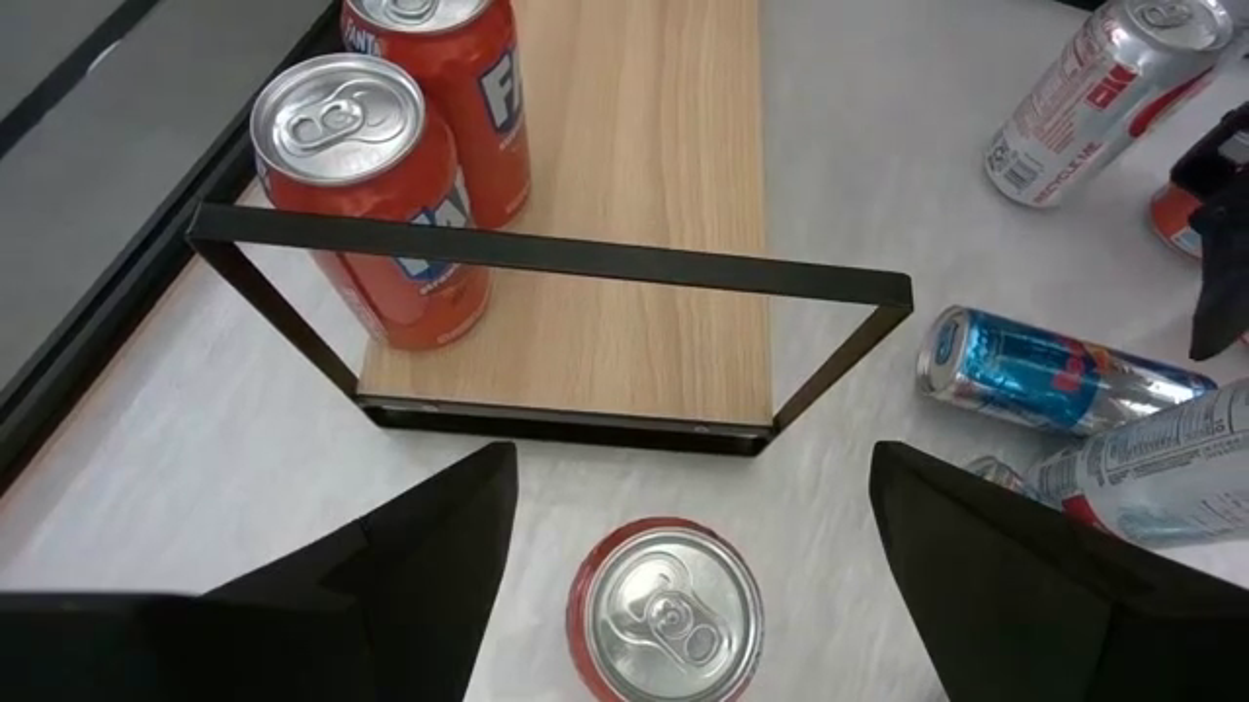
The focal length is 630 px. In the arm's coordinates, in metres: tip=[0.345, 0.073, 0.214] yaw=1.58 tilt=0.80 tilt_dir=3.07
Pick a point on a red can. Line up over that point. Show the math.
Red can: pixel (664, 615)
Spot straight below the gripper: (639, 555)
Offset right in the picture ≈ 0.008 m
Offset up in the picture ≈ -0.018 m
Picture right, in the arm's axes = (cos(yaw), sin(yaw)) = (cos(1.58), sin(1.58)) = (-0.009, 1.000)
Picture up, in the arm's axes = (-sin(yaw), cos(yaw)) = (-1.000, -0.009)
Move = offset right · picture right + offset up · picture up = 0.008 · (-0.009, 1.000) + (-0.018) · (-1.000, -0.009) = (0.018, 0.008) m
New position = tip + move = (0.345, 0.073) + (0.018, 0.008) = (0.363, 0.081) m
Length of the move = √(0.018² + 0.008²) = 0.01970 m
Already lined up (within 0.02 m)? 0.01970 < 0.02, so yes
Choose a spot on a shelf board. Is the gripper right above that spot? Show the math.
Shelf board: pixel (625, 176)
Spot straight below the gripper: (639, 555)
Offset right in the picture ≈ 0.001 m
Offset up in the picture ≈ 0.213 m
Picture right, in the arm's axes = (cos(yaw), sin(yaw)) = (cos(1.58), sin(1.58)) = (-0.009, 1.000)
Picture up, in the arm's axes = (-sin(yaw), cos(yaw)) = (-1.000, -0.009)
Move = offset right · picture right + offset up · picture up = 0.001 · (-0.009, 1.000) + 0.213 · (-1.000, -0.009) = (-0.213, -0.001) m
New position = tip + move = (0.345, 0.073) + (-0.213, -0.001) = (0.132, 0.072) m
Length of the move = √((-0.213)² + (-0.001)²) = 0.213 m
Lined up (within 0.02 m)? 0.213 ≥ 0.02, so no
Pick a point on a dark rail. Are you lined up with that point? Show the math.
Dark rail: pixel (547, 264)
Spot straight below the gripper: (639, 555)
Offset right in the picture ≈ -0.029 m
Offset up in the picture ≈ 0.066 m
Picture right, in the arm's axes = (cos(yaw), sin(yaw)) = (cos(1.58), sin(1.58)) = (-0.009, 1.000)
Picture up, in the arm's axes = (-sin(yaw), cos(yaw)) = (-1.000, -0.009)
Move = offset right · picture right + offset up · picture up = -0.029 · (-0.009, 1.000) + 0.066 · (-1.000, -0.009) = (-0.066, -0.030) m
New position = tip + move = (0.345, 0.073) + (-0.066, -0.030) = (0.279, 0.043) m
Length of the move = √((-0.066)² + (-0.030)²) = 0.072 m
Lined up (within 0.02 m)? 0.072 ≥ 0.02, so no
